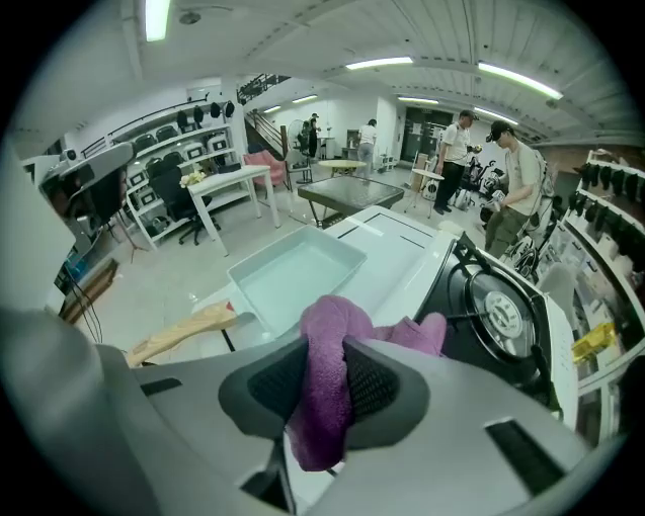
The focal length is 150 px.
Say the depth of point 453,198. About 2.63 m.
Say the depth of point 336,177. About 1.37 m.
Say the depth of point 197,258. About 1.62 m.
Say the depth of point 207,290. About 1.26 m.
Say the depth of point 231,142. About 2.38 m.
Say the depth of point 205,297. About 1.20 m.
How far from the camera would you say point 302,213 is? Roughly 2.34 m.
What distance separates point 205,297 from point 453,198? About 4.55 m, straight-line.
